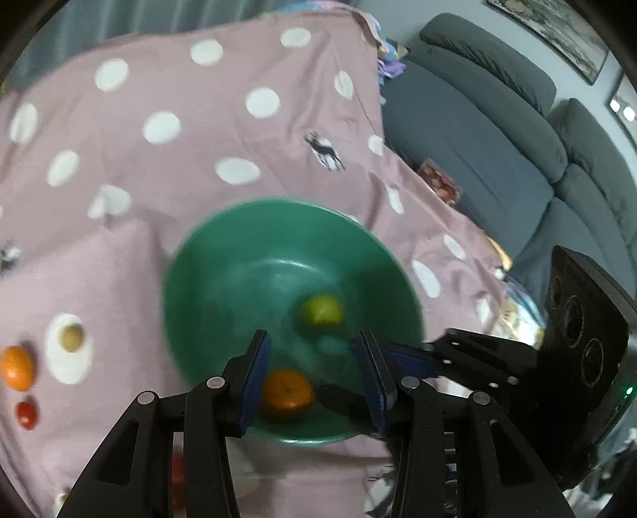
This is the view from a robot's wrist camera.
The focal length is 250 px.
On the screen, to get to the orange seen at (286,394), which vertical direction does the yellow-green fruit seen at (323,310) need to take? Down
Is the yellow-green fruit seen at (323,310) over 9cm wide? No
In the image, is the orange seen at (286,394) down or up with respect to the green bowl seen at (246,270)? Down
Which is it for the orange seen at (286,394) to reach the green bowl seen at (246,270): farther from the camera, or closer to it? Farther
